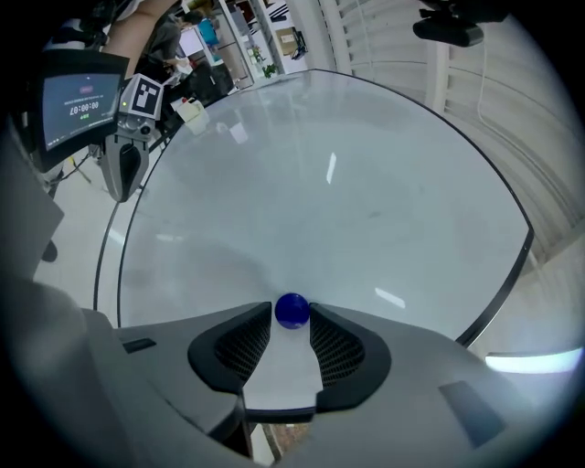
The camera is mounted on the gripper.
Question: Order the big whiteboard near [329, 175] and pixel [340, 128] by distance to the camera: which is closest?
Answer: Looks like the big whiteboard near [329, 175].

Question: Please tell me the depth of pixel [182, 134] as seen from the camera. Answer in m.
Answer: About 0.441 m from the camera.

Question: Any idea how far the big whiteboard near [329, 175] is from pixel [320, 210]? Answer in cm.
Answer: Straight line: 5.6 cm.

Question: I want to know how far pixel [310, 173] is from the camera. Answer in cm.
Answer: Estimated at 18.1 cm.

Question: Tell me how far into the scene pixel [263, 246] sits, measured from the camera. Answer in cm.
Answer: That's 15.8 cm.

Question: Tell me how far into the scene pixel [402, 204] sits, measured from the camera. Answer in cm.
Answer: 14.2 cm, roughly.

